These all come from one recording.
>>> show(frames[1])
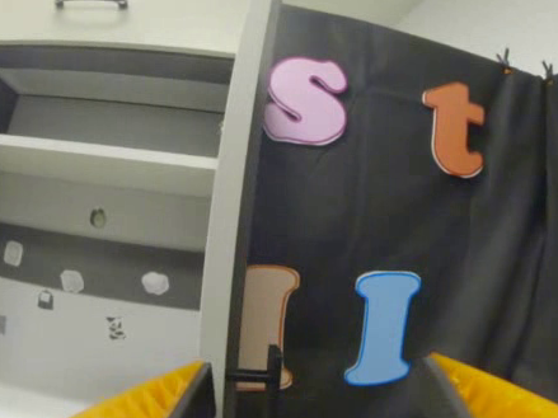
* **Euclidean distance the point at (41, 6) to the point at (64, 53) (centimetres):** 10.4
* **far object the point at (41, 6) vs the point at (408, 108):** point at (408, 108)
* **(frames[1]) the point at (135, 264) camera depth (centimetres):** 73.3
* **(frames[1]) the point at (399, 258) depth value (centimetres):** 87.1
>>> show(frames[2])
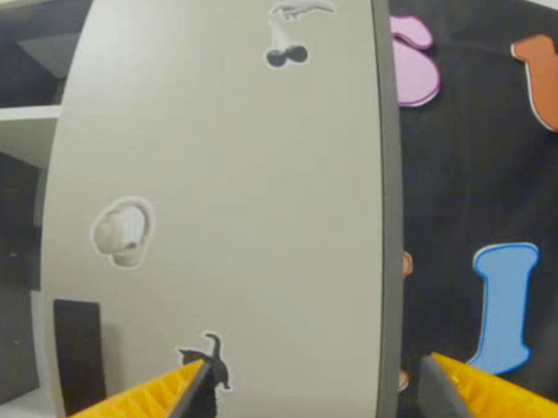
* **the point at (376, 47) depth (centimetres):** 34.7
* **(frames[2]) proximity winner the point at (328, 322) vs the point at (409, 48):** point at (328, 322)
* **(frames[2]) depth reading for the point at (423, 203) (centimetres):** 69.5
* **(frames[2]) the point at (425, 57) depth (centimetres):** 71.7
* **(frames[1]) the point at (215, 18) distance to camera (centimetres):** 50.4
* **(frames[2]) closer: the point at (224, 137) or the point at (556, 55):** point at (224, 137)
